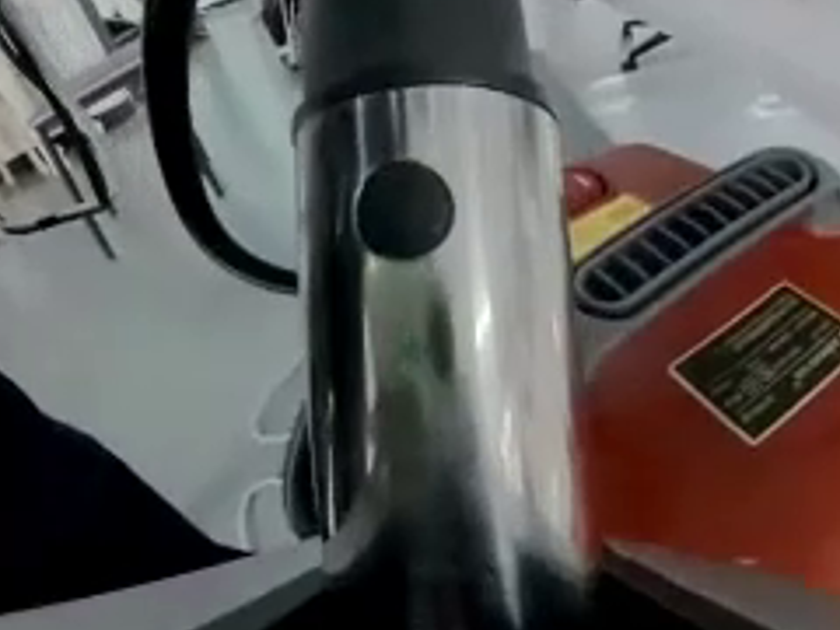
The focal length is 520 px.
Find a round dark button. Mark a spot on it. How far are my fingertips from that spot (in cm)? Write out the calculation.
Where the fingertips would meet: at (460, 518), depth ~ 10.7 cm
Round dark button: at (407, 201), depth ~ 7.8 cm
Forward = object depth - fingertip depth = 7.8 - 10.7 = -2.9 cm
Right of the fingertips ~ -0.6 cm
Down from the fingertips ~ -6.3 cm
Straight-line distance = sqrt(forward**2 + right**2 + down**2) = sqrt((-2.9)**2 + (-0.6)**2 + (-6.3)**2) = 7.0 cm
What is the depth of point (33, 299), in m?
1.272
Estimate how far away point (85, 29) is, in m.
1.965
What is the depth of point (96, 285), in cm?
121.8
